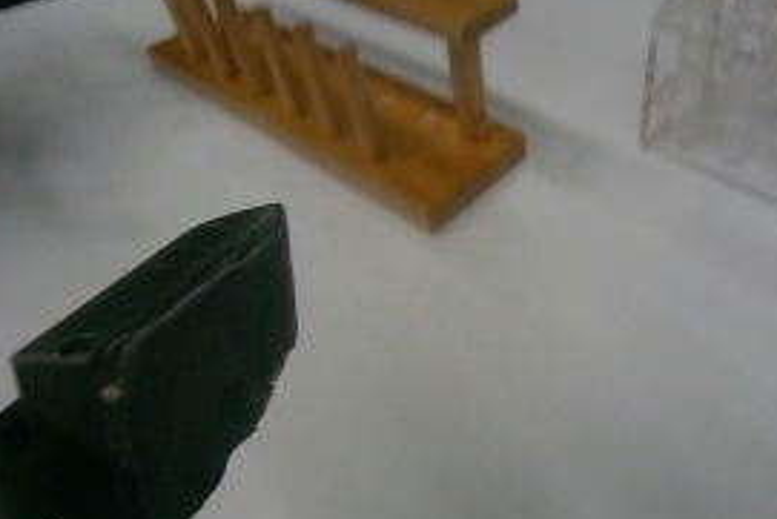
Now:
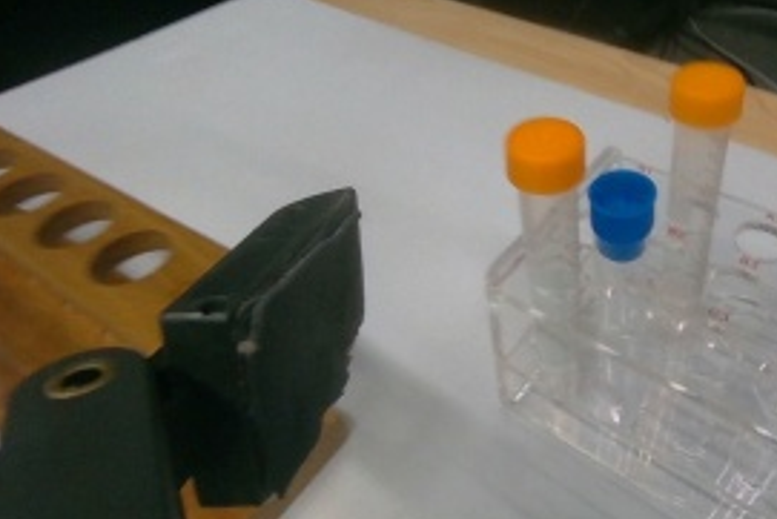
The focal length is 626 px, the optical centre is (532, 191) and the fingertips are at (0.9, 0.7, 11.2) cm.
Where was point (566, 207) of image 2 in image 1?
out of view
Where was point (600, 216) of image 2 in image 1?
out of view
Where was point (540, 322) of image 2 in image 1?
[689, 52]
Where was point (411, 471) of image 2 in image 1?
[575, 179]
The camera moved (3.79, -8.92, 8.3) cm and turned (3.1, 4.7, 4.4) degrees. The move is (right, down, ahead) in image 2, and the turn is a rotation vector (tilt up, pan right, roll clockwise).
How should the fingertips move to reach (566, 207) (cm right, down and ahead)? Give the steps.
In image 1: out of view, so can't triangulate
Estimated depth ≈ 16.6 cm
Right of the camera = (x - centre x) × depth / focal length = (566 - 532) × 16.6 / 626 = 0.9 cm
Down from the camera = (y - centre y) × depth / focal length = (207 - 191) × 16.6 / 626 = 0.4 cm
From the fingertips = (right, down, depth) - fingertips = (0.9, 0.4, 16.6) - (0.9, 0.7, 11.2) = (0.0, -0.3, 5.4) cm
If I closed now, would that point be between the fingertips? no
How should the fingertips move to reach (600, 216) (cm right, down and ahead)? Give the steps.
In image 1: out of view, so can't triangulate
Estimated depth ≈ 14.7 cm
Right of the camera = (x - centre x) × depth / focal length = (600 - 532) × 14.7 / 626 = 1.6 cm
Down from the camera = (y - centre y) × depth / focal length = (216 - 191) × 14.7 / 626 = 0.6 cm
From the fingertips = (right, down, depth) - fingertips = (1.6, 0.6, 14.7) - (0.9, 0.7, 11.2) = (0.7, -0.1, 3.5) cm
If I closed now, would that point be between the fingertips? no
